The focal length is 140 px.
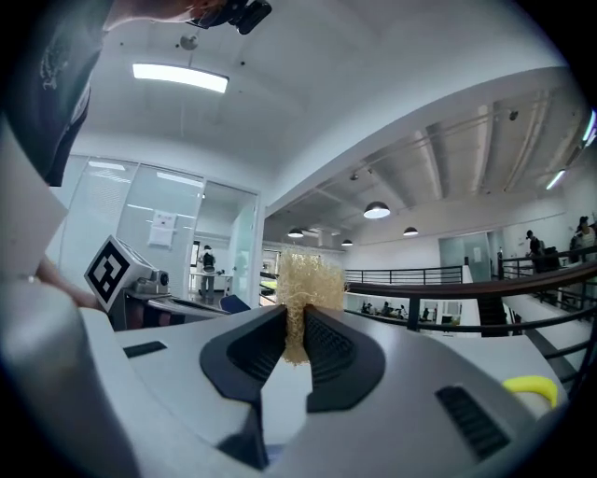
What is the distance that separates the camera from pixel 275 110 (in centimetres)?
202.5

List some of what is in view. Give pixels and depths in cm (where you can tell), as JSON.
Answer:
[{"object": "sponge", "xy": [300, 292], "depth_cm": 10.7}, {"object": "banana", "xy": [532, 387]}]

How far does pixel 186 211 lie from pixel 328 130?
88.97 inches

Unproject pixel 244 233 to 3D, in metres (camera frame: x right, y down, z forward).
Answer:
(-1.047, -0.037, 2.635)

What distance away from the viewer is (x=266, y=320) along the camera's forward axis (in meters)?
0.079

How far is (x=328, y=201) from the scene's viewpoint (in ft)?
16.530

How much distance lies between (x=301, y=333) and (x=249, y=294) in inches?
93.26

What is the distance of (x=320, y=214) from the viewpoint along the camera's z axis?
6.057 m

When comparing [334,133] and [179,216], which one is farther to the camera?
[179,216]

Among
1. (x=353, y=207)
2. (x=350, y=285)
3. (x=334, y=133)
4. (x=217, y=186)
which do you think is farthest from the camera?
(x=353, y=207)

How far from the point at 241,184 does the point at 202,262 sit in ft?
9.474

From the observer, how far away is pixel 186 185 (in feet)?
5.800

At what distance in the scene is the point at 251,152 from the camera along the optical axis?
2.450 m

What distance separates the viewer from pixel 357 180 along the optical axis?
150.86 inches

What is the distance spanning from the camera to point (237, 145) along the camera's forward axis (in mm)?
2292

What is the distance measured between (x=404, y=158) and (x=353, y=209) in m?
2.868

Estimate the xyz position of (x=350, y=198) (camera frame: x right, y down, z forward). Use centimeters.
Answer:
(183.1, -133.2, 477.3)

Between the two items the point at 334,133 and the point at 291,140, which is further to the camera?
the point at 291,140
